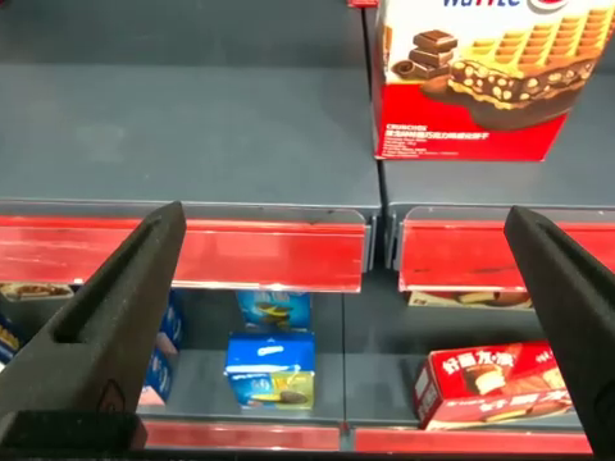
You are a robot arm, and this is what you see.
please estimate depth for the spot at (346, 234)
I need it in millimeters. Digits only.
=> 214
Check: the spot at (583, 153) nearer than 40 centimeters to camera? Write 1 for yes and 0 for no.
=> 1
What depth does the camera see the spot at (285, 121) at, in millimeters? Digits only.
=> 265
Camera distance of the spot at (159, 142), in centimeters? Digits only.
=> 25.5
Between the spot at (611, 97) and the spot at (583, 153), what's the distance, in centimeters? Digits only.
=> 6.8
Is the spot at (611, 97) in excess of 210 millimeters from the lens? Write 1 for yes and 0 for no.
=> 1
